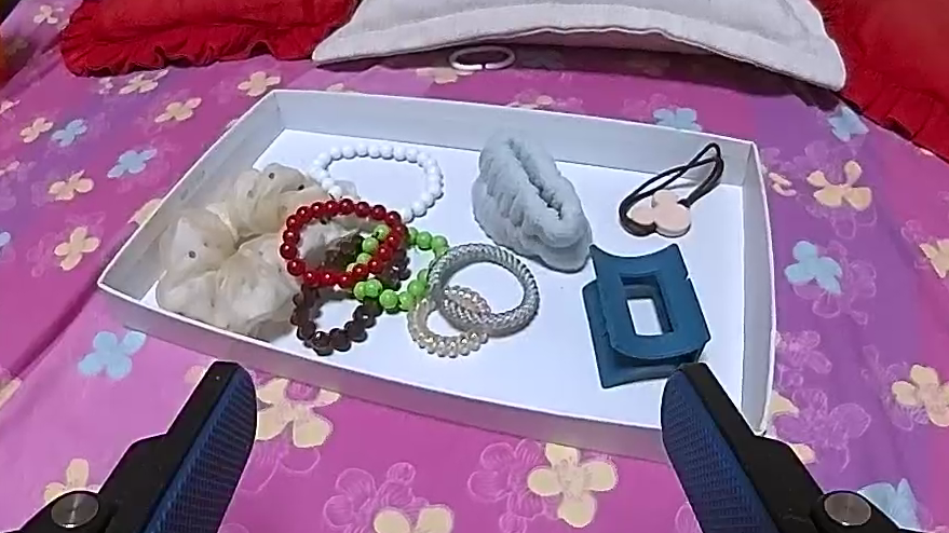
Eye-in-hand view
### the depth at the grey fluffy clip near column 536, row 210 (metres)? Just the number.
0.328

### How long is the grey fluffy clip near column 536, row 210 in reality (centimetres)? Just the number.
8.3

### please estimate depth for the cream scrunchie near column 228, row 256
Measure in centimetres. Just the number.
34.3

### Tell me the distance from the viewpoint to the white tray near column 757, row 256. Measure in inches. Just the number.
12.8

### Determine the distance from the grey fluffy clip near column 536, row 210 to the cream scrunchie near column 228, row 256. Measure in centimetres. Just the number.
16.4

